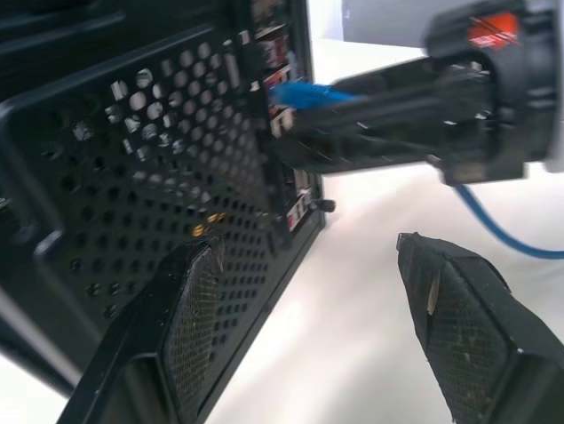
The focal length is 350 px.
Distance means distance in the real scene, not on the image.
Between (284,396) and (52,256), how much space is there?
13.7 centimetres

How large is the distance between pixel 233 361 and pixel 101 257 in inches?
4.47

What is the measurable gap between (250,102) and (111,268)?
9.9cm

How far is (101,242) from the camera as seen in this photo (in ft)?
0.355

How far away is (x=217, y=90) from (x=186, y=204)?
50mm

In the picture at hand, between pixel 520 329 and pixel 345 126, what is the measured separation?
0.085 meters

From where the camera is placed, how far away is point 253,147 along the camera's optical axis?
0.179 meters

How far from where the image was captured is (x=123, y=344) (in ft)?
0.199

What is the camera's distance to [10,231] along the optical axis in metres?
0.086

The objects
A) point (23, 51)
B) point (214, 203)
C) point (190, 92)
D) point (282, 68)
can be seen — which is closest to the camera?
point (23, 51)

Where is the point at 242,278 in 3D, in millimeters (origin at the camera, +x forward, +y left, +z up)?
(191, 21, -37)

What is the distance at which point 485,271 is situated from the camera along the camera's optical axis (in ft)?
0.232

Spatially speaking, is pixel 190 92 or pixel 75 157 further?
pixel 190 92

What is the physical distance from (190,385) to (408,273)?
6.3 centimetres

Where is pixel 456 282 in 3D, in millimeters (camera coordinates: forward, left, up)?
(70, -35, -14)

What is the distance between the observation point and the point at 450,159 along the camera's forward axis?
0.118 meters

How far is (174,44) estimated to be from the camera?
0.123 metres

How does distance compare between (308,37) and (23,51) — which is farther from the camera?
(308,37)

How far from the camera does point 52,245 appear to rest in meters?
0.095

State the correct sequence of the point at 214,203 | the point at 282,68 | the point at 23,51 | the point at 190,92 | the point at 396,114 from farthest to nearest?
the point at 282,68
the point at 214,203
the point at 190,92
the point at 396,114
the point at 23,51

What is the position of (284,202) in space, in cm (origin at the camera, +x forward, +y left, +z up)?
(22.0, -0.2, 0.6)

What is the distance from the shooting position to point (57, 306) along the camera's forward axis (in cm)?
9.8

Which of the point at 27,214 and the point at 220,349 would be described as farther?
the point at 220,349
